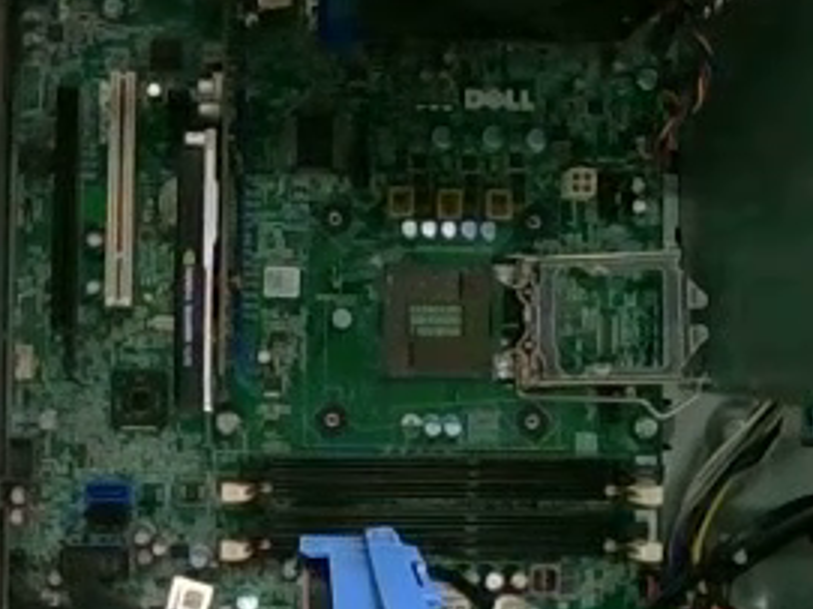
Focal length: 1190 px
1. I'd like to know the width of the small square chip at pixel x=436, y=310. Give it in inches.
1.6 inches
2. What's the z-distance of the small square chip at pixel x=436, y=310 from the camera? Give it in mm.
444 millimetres
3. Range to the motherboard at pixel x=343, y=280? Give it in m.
0.444 metres
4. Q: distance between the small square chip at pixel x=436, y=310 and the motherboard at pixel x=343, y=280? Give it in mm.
36 millimetres
